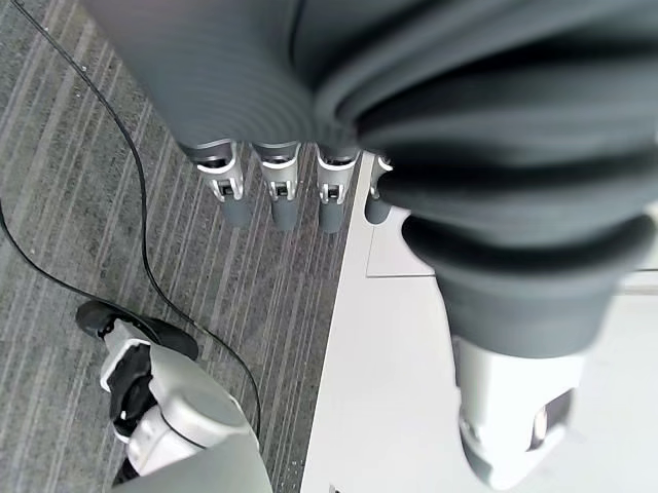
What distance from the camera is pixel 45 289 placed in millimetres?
480

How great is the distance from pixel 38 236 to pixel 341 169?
54.5 cm

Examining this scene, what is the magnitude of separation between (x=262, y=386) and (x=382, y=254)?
373 millimetres

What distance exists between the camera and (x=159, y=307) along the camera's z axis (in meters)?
0.548

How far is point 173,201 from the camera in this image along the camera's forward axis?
56.3 centimetres

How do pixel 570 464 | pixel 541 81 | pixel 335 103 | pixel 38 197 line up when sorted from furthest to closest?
pixel 38 197 > pixel 570 464 > pixel 335 103 > pixel 541 81

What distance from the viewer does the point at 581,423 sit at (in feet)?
1.112

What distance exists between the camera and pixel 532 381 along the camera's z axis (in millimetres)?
72

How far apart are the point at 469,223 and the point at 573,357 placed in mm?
40

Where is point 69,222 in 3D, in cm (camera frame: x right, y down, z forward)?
(-40.7, -6.7, 49.0)

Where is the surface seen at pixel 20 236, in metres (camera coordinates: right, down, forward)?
(-0.455, -0.043, 0.458)

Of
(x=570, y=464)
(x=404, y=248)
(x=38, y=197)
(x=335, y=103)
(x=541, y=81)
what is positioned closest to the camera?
(x=541, y=81)

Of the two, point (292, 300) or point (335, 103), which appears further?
point (292, 300)

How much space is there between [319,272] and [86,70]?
1.712 ft

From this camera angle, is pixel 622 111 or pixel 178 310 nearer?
pixel 622 111

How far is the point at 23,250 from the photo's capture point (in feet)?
1.516

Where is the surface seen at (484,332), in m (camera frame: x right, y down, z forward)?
(0.033, 0.015, 0.072)

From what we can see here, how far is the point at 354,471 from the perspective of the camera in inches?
24.00

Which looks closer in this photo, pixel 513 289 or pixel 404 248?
pixel 513 289

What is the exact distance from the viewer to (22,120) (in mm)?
458

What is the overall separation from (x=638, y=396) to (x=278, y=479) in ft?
2.023

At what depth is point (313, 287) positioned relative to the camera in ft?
2.287

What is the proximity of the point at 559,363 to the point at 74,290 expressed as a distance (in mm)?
618
